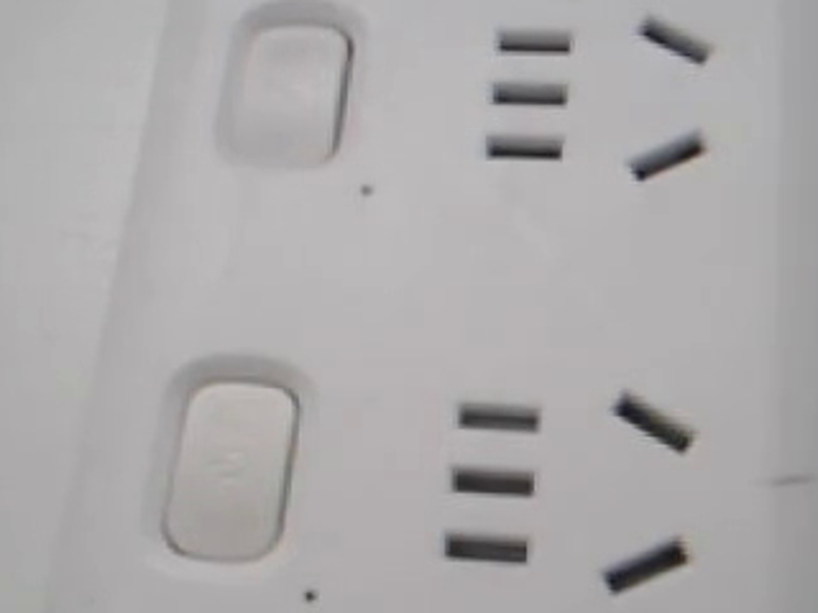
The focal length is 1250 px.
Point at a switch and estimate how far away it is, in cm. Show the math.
Position in the image: (228, 491)
Endpoints: (216, 561), (245, 384)
Apparent span = √((245 − 216)² + (561 − 384)²) = 179 px
Actual span ≈ 1.7 cm
Distance from the camera = focal length × actual span / apparent span = 1250 × 1.7 / 179 = 11.9 cm
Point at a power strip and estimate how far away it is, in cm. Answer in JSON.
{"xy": [438, 568], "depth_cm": 11.2}
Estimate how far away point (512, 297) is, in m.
0.121
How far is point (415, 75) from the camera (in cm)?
13.1
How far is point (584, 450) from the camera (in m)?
0.115
